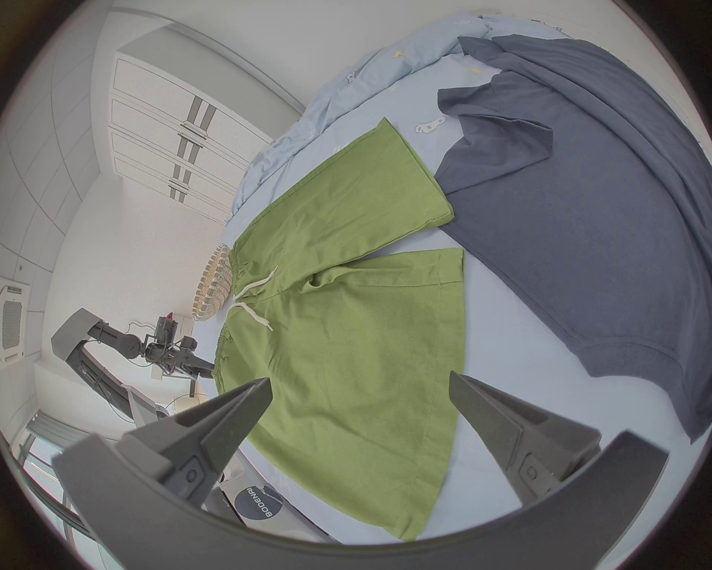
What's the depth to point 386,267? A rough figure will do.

around 0.20 m

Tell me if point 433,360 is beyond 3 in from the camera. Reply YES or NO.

YES

